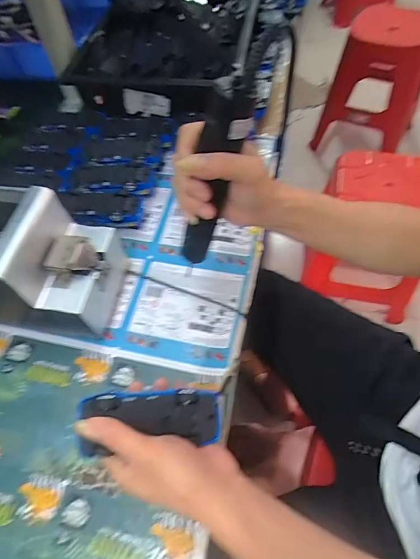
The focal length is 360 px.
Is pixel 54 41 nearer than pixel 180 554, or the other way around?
pixel 180 554

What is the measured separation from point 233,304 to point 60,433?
0.253 metres

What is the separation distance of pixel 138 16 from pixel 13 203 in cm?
51.7

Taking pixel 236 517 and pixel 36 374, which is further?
pixel 36 374

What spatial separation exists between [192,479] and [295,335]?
0.465m

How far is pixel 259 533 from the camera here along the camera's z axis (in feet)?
0.931

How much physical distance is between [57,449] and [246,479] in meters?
0.218

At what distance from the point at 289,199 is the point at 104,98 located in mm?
482

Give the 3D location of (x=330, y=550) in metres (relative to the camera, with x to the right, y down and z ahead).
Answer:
(0.097, 0.218, 0.296)

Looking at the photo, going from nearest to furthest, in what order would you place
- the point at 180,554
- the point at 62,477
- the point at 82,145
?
the point at 180,554 → the point at 62,477 → the point at 82,145

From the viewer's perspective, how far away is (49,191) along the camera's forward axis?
40.7 centimetres

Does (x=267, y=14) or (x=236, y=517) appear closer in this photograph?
(x=236, y=517)

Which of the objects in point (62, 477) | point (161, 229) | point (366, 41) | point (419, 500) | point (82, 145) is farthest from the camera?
point (366, 41)

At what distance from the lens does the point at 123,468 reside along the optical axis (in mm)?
305

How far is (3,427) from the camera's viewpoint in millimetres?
412

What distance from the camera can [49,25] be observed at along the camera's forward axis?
2.195ft

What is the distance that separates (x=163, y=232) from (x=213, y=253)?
8.8cm

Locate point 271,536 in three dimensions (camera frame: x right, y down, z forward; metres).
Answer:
(0.048, 0.201, 0.286)

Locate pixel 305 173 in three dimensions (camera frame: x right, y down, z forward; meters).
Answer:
(0.415, -0.464, 1.568)

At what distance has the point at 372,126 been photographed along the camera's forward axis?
4.910ft

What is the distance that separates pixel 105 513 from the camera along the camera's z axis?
362mm

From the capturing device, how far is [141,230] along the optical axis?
54.4 centimetres

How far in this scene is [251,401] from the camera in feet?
3.485
